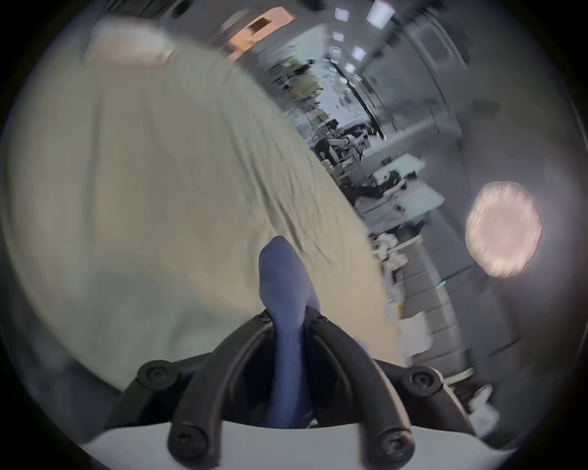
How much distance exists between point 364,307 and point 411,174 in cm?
286.8

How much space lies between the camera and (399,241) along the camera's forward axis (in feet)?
10.88

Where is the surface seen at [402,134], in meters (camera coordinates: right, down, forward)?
(3.723, -3.481, 4.562)

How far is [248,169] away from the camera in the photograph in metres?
0.34

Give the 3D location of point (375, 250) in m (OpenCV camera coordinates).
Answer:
(0.555, 0.103, 1.107)

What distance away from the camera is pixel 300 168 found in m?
0.62

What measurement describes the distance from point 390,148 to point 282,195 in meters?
6.31

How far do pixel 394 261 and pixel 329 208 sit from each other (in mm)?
862

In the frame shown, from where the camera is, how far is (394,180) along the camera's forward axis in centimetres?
247.7

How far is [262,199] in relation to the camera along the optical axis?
1.091 feet

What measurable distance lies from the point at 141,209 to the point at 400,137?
6718 mm

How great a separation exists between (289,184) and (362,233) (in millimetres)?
745

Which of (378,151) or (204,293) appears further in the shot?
(378,151)

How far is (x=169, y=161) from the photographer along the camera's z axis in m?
0.19

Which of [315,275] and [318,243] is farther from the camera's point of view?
[318,243]

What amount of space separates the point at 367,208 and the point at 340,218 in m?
3.46

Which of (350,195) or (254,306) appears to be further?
(350,195)

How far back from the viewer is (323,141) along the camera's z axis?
3586 mm

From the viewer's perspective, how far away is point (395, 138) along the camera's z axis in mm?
4720

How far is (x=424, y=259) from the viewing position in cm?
110.4

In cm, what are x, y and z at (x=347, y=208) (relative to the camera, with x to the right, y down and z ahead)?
(32.0, -16.3, 100.4)

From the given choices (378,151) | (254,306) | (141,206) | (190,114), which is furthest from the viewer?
(378,151)

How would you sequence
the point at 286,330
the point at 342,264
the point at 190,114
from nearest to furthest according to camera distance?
the point at 286,330, the point at 190,114, the point at 342,264
